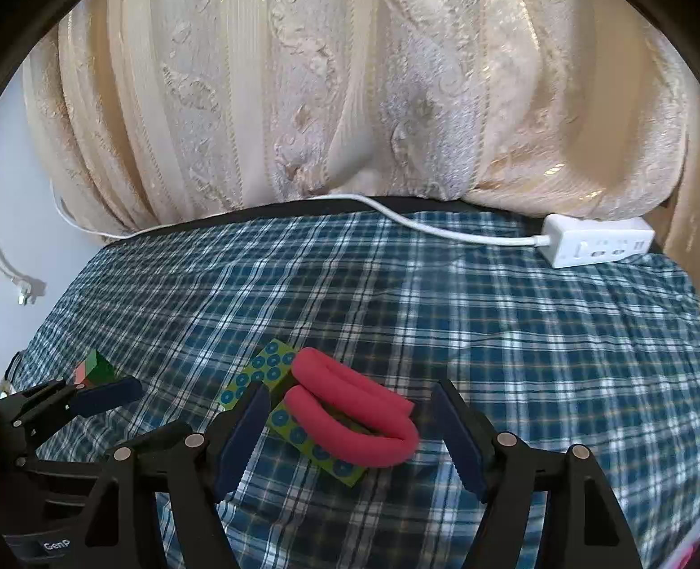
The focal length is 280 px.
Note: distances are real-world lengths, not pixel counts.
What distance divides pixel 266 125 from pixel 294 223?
0.452ft

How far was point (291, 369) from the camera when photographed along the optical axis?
5.82 inches

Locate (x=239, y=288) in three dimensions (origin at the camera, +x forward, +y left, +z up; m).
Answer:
(0.257, 0.109, -0.003)

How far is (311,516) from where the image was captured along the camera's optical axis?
10.4 cm

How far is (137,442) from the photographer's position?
8.4cm

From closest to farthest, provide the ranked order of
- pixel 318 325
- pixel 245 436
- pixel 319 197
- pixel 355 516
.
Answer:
pixel 245 436
pixel 355 516
pixel 318 325
pixel 319 197

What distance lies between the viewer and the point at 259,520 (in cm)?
10.2

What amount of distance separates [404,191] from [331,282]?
15.5 cm

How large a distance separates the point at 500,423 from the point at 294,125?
1.155ft

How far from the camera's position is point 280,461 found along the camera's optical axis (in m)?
0.130

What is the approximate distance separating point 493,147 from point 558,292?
0.151 meters

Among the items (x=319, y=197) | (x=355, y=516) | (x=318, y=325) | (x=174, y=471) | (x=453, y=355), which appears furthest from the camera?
(x=319, y=197)

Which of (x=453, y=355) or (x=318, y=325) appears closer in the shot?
(x=453, y=355)

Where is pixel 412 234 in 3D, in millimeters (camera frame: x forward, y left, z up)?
(278, -64, 53)

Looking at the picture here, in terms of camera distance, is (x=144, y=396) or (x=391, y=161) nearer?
(x=144, y=396)

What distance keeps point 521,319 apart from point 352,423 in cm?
14.3

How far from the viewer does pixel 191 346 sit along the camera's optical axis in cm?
20.9

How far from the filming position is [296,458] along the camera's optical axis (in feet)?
0.430

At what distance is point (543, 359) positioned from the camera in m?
0.148

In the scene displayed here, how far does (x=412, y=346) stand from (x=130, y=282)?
0.413 meters

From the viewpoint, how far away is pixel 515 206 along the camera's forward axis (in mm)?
248

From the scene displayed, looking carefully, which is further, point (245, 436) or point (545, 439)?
point (545, 439)

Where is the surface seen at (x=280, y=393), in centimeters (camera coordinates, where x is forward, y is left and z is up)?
(15.6, 4.2, -6.6)
